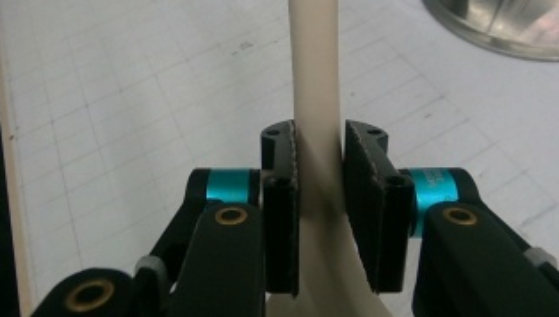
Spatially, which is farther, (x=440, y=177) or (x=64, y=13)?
(x=64, y=13)

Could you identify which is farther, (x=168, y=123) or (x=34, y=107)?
(x=34, y=107)

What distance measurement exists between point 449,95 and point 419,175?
0.160 meters

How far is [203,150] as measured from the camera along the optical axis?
221 mm

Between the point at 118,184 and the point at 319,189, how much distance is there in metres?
0.153

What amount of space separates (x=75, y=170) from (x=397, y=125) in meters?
0.186

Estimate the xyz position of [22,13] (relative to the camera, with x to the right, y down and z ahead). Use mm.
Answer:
(-216, -122, 318)

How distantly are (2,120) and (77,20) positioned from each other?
0.099m

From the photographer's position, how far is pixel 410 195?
0.074 meters

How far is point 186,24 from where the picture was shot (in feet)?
0.923

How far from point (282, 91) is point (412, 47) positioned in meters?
0.088

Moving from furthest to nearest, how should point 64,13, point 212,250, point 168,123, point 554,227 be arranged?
point 64,13, point 168,123, point 554,227, point 212,250

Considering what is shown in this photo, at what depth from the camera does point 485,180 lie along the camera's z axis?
189 millimetres

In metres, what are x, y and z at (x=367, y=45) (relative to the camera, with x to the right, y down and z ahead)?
(0.057, -0.073, 0.247)

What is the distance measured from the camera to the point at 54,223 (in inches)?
8.21

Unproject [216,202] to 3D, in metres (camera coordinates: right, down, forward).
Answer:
(-0.013, 0.009, 0.083)

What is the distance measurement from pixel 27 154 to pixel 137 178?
3.13 inches

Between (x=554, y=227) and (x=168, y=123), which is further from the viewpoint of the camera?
(x=168, y=123)

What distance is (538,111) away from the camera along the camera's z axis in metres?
0.206

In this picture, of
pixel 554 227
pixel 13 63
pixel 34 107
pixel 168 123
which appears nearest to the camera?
pixel 554 227

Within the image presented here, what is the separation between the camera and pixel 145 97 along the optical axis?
248mm

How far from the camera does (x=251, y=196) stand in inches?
3.22

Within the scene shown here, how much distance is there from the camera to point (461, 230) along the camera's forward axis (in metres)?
0.064
